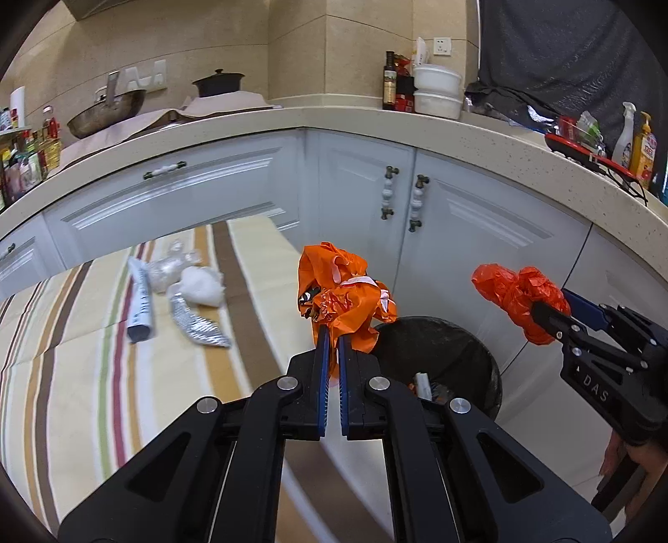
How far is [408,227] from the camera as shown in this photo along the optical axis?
0.524 m

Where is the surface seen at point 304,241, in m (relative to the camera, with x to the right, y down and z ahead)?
(-0.109, -0.102, 0.910)

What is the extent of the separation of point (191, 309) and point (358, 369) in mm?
213

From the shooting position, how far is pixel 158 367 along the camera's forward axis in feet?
0.596

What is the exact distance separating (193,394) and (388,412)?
173mm

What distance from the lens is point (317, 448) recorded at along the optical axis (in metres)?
0.144

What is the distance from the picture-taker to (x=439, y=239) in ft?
1.544

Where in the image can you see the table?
(84,376)

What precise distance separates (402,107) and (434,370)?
86.2 centimetres

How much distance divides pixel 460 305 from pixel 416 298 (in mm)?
122

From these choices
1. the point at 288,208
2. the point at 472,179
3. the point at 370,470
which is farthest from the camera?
the point at 288,208

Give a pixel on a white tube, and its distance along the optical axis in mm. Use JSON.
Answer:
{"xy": [140, 301], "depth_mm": 214}

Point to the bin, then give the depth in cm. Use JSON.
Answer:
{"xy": [451, 347], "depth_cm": 44.6}

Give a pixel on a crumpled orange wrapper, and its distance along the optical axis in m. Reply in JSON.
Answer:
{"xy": [340, 293], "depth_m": 0.131}

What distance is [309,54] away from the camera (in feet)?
2.229

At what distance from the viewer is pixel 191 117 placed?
0.511m

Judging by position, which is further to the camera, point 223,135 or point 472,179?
point 223,135

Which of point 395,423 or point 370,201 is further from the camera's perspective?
point 370,201

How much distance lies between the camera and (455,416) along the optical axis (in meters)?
0.061

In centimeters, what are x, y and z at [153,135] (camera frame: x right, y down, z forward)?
(-42.4, -31.5, 43.0)

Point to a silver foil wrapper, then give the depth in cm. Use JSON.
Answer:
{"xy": [198, 322], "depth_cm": 21.6}

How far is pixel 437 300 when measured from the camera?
528mm
